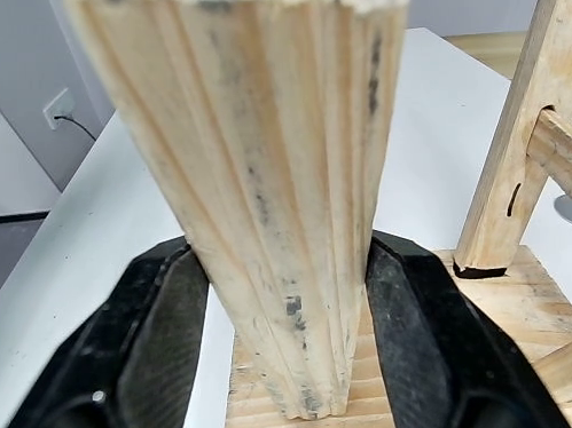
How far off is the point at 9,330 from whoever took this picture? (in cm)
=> 27.8 cm
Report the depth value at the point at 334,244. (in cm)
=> 7.6 cm
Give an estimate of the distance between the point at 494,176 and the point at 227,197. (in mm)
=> 205 mm
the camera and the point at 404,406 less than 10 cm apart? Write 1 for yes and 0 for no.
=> 1
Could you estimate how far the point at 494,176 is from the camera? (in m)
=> 0.216 m
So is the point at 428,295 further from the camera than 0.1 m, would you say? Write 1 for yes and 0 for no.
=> 0
